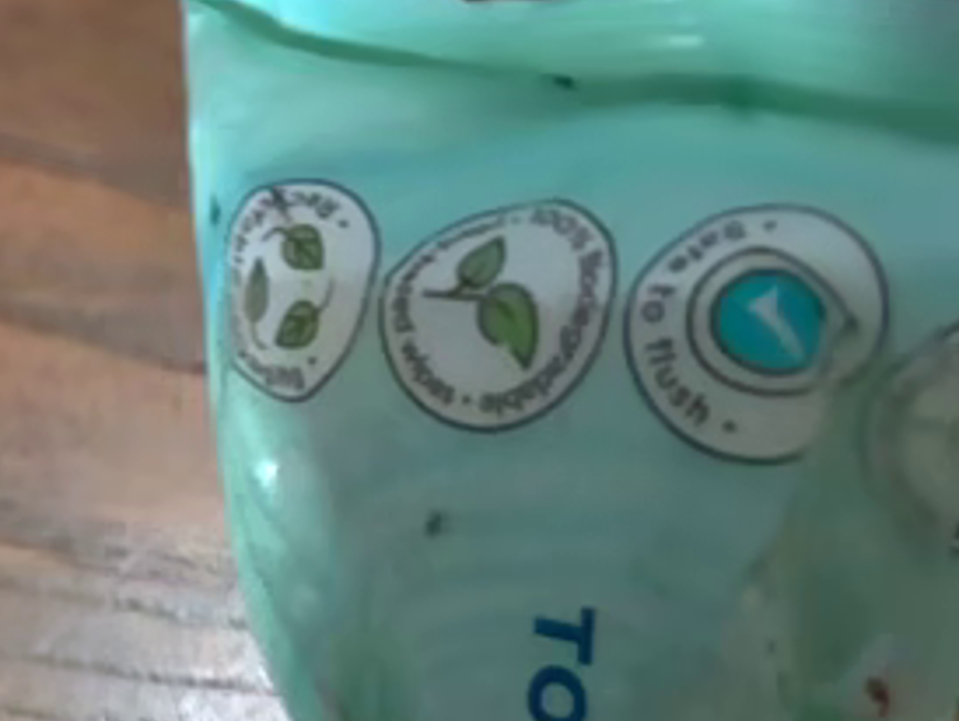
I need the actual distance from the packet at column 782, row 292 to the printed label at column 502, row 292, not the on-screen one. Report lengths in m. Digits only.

0.020

